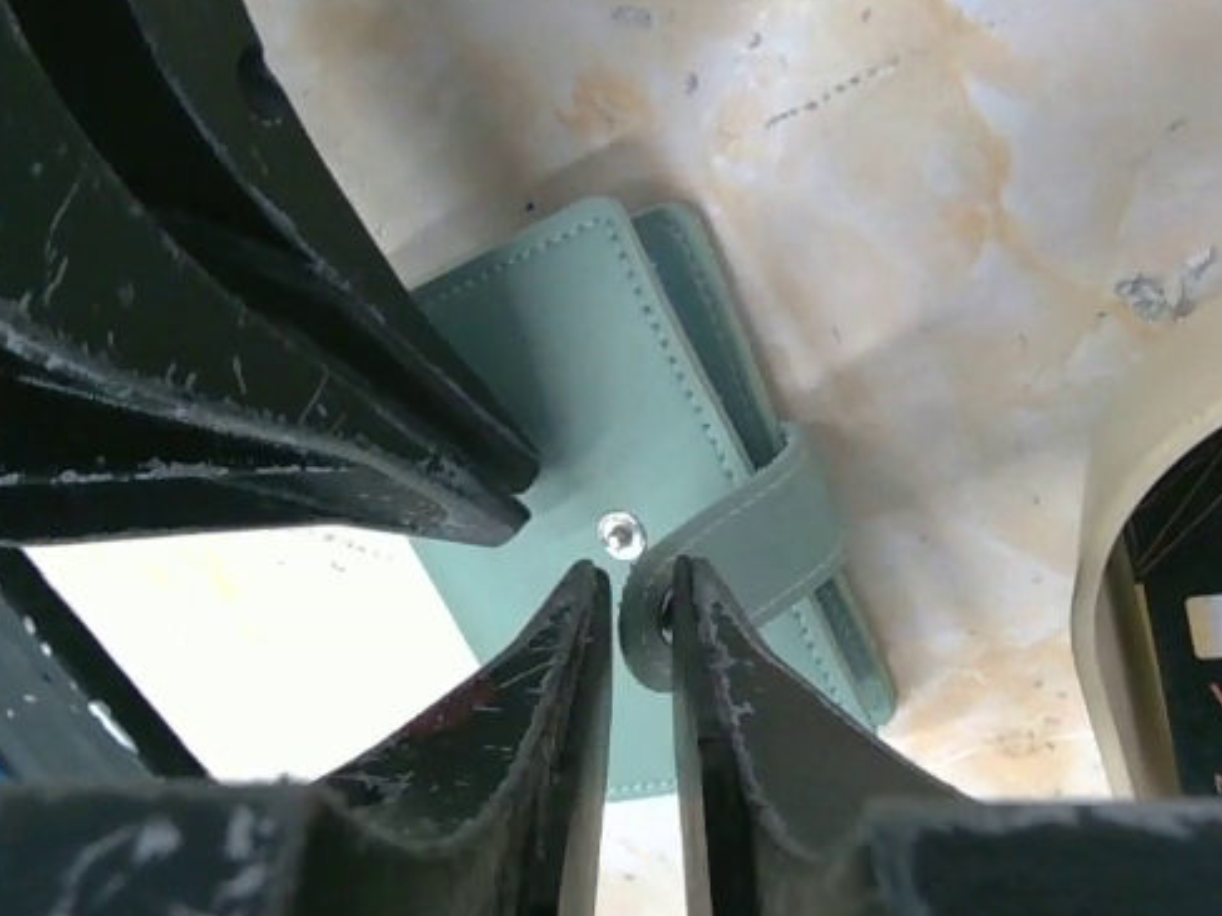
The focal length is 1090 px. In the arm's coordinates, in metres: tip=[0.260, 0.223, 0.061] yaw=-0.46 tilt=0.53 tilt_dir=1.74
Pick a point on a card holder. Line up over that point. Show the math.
Card holder: pixel (585, 312)
Spot straight below the gripper: (707, 479)
Error right in the image ≈ -0.020 m
Error up in the image ≈ 0.026 m
Image right, in the arm's axes = (cos(yaw), sin(yaw)) = (cos(-0.46), sin(-0.46)) = (0.896, -0.444)
Image up, in the arm's axes = (-sin(yaw), cos(yaw)) = (0.444, 0.896)
Move = error right × image right + error up × image up = -0.020 × (0.896, -0.444) + 0.026 × (0.444, 0.896) = (-0.006, 0.032) m
Target = tip + move = (0.260, 0.223) + (-0.006, 0.032) = (0.254, 0.255) m
Distance to move = √((-0.006)² + 0.032²) = 0.033 m
Lined up already (within 0.02 m)? 0.033 ≥ 0.02, so no
